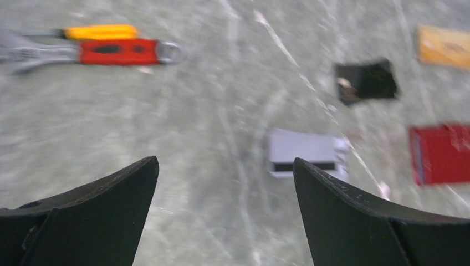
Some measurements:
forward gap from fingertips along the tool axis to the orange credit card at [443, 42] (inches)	9.6
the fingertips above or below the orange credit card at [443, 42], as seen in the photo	below
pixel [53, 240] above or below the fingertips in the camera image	below
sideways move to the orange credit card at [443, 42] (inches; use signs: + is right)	+12.1
